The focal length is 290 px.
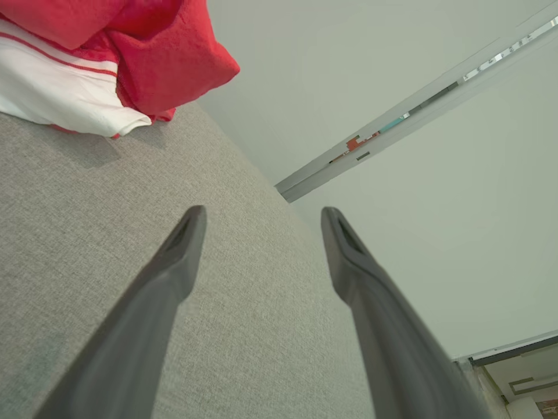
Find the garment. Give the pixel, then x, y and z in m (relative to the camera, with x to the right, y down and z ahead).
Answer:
[74,64], at (-0.142, -0.101, 0.179)

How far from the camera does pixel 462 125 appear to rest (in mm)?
689

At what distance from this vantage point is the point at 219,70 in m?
0.222

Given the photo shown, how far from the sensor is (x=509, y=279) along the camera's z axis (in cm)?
93.7

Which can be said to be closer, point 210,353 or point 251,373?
point 210,353

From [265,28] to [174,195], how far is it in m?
0.514

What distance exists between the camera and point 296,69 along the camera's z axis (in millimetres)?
640

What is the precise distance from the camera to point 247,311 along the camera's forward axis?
263 millimetres

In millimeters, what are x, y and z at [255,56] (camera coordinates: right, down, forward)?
(-53, -346, 628)

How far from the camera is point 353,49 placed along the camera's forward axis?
0.612 meters

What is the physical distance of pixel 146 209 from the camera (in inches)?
8.81

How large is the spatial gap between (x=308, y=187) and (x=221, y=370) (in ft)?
2.086

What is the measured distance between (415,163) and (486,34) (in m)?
0.299

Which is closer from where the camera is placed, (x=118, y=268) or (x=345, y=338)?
(x=118, y=268)

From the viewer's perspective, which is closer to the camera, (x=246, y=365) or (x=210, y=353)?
(x=210, y=353)

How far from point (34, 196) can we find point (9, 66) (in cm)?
8.1

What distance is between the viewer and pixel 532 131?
0.685m

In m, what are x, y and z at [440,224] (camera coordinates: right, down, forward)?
(0.458, 0.043, 0.844)
